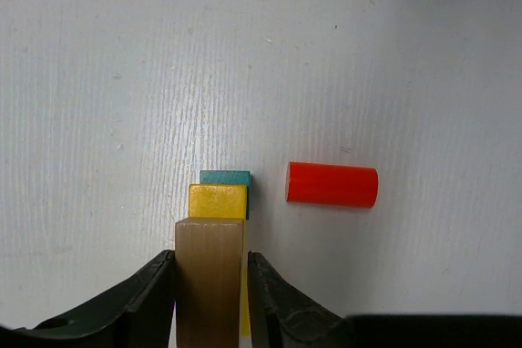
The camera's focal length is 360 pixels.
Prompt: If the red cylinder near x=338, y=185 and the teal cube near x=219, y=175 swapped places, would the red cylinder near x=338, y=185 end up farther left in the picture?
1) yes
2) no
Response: 1) yes

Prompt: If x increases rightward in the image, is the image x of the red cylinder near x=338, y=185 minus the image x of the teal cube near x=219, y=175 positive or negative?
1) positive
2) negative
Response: 1) positive

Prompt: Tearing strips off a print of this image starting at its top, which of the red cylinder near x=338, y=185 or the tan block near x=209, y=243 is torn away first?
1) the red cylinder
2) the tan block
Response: 1) the red cylinder

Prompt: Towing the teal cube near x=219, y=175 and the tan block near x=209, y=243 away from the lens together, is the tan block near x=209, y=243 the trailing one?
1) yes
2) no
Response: 1) yes

